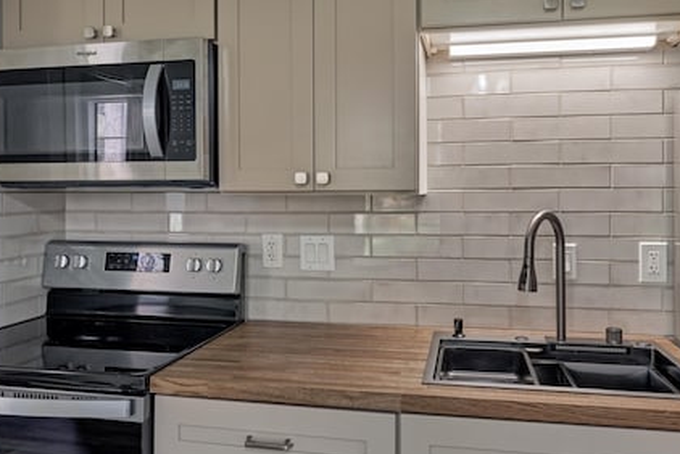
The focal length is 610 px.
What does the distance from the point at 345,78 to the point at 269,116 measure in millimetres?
249

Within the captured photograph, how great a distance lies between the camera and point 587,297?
1.89 m

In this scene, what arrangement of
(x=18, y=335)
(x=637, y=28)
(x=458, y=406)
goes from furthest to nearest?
(x=18, y=335) → (x=637, y=28) → (x=458, y=406)

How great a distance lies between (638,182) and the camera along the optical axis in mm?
1838

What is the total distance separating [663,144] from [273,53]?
120cm

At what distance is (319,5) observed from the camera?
1726 mm

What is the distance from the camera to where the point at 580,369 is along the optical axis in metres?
1.70

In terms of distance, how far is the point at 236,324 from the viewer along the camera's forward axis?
2.09 metres

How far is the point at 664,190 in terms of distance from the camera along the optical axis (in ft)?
5.98

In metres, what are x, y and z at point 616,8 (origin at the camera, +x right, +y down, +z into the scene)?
(0.70, -0.56, 1.52)

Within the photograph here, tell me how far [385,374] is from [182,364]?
1.73ft

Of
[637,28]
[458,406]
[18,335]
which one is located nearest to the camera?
[458,406]

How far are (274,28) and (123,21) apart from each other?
484 mm

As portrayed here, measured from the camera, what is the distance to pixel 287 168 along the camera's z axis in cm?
178

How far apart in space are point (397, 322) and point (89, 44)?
1292 mm

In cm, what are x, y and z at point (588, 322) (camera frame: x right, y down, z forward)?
(77, 30, 189)

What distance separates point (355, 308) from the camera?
2.07 m

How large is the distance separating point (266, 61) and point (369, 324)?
91 cm

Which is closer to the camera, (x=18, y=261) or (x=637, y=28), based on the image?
(x=637, y=28)

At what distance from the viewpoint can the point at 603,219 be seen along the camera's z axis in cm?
187

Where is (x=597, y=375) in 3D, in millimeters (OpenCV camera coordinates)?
(717, 415, 1704)

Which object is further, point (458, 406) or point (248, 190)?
point (248, 190)

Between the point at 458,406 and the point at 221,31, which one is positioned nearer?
the point at 458,406
